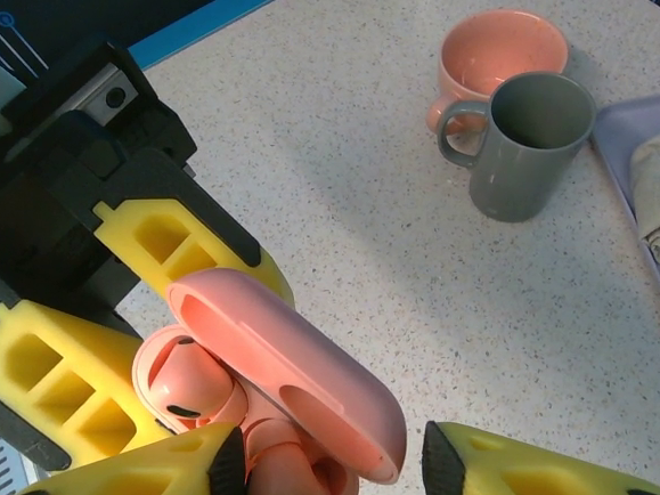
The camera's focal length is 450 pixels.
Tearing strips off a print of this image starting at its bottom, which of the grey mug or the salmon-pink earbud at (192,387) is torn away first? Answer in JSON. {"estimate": "the salmon-pink earbud"}
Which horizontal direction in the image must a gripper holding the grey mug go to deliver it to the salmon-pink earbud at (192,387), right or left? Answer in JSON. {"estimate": "left"}
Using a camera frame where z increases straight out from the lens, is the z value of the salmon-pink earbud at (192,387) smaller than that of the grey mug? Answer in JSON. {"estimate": "yes"}
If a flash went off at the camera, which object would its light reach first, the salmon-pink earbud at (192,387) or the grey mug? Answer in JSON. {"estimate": "the salmon-pink earbud"}
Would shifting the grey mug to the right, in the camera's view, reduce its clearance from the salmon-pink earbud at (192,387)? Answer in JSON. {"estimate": "no"}
